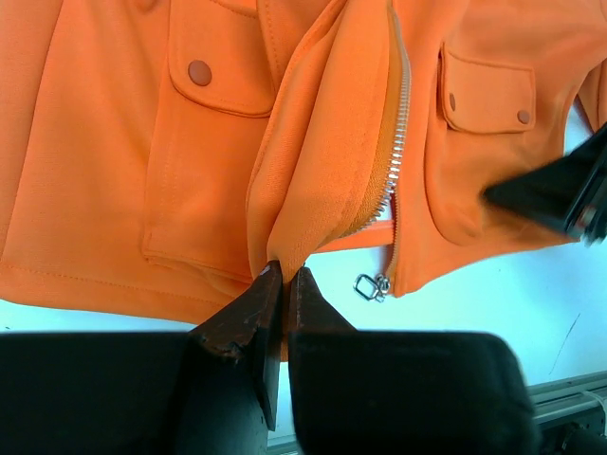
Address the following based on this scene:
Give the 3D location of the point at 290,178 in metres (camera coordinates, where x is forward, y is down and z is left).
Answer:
(0.143, -0.020, 0.005)

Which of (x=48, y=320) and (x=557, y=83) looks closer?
(x=48, y=320)

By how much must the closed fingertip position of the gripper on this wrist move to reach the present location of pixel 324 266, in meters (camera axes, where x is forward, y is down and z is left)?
(0.140, 0.011, -0.023)

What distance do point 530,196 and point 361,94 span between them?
0.262 m

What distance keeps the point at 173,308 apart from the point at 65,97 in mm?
126

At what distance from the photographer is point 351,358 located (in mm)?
33

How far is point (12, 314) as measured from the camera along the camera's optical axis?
19.4 cm

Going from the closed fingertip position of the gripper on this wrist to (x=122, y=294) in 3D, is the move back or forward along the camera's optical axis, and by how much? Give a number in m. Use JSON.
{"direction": "forward", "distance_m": 0.047}

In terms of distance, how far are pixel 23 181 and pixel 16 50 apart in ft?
0.220

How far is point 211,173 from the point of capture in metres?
0.222

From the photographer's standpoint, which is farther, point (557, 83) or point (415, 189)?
point (557, 83)

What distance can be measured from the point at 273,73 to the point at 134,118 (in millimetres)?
83

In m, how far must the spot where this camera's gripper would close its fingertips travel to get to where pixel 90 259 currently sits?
0.109

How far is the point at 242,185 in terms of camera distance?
0.763ft

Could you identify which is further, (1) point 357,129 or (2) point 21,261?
(2) point 21,261

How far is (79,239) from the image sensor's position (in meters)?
0.186

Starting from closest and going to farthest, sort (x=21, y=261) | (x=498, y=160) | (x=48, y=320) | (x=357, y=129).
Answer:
(x=357, y=129) < (x=21, y=261) < (x=48, y=320) < (x=498, y=160)

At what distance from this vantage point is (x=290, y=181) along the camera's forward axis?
0.142 meters

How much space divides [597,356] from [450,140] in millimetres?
417

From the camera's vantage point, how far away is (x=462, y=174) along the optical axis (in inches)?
13.69

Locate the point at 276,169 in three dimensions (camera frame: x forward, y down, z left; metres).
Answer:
(0.142, -0.023, 0.010)

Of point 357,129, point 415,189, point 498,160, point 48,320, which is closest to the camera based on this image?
point 357,129

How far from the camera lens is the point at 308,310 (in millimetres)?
94

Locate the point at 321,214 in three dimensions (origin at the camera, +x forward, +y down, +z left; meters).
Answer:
(0.132, -0.006, -0.006)

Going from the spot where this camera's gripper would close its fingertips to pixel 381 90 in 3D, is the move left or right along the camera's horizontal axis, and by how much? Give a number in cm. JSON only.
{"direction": "right", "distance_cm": 3.6}

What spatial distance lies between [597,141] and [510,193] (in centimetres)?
7.5

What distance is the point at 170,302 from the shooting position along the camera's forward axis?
214mm
